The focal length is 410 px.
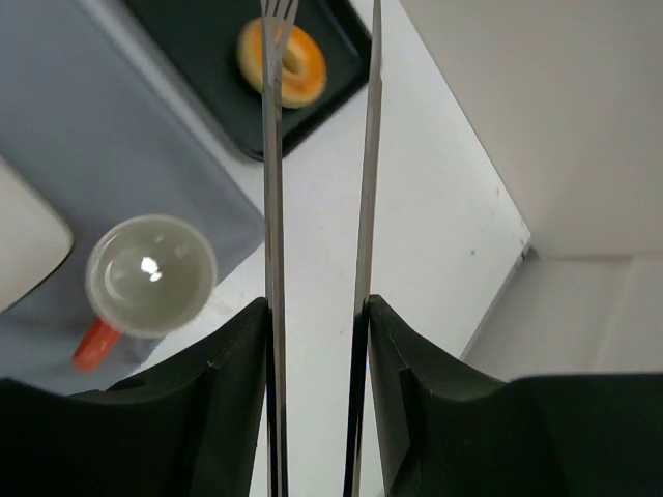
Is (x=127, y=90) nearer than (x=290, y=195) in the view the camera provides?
Yes

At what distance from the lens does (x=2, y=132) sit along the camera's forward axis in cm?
31.1

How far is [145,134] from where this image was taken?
1.204 ft

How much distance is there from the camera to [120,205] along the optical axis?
35.2 centimetres

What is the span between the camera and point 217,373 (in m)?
0.080

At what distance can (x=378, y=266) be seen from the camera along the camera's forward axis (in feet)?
1.676

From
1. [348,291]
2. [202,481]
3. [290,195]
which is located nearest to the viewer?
[202,481]

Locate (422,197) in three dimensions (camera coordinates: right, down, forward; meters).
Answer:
(0.122, -0.075, 0.563)

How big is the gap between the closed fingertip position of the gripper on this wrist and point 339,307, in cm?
32.7

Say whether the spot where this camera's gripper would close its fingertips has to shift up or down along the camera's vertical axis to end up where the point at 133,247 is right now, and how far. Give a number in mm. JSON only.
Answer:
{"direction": "up", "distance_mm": 22}

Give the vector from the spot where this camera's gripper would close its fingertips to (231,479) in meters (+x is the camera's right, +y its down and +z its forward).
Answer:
(-0.016, 0.029, -0.063)

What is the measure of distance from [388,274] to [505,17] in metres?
0.346

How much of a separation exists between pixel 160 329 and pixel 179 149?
0.184 metres

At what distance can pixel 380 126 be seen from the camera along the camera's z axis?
1.739 ft

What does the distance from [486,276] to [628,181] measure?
0.224 metres

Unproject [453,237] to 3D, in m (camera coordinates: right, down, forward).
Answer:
(0.173, -0.020, 0.593)

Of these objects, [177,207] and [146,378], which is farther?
[177,207]

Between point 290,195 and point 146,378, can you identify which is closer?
point 146,378

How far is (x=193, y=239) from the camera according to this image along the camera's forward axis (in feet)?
0.961

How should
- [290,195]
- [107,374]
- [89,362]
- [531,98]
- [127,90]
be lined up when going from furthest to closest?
1. [531,98]
2. [290,195]
3. [127,90]
4. [107,374]
5. [89,362]

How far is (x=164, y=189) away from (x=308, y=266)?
167mm

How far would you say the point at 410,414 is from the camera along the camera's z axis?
6.1 cm

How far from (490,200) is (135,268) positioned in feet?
1.764

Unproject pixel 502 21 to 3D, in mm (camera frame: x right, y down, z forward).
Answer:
(209, -284, 499)

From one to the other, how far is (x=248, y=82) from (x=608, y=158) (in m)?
0.466

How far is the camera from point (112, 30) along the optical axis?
1.184 ft

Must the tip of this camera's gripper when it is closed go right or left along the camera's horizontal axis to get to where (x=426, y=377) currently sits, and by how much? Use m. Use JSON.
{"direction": "right", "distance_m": 0.022}
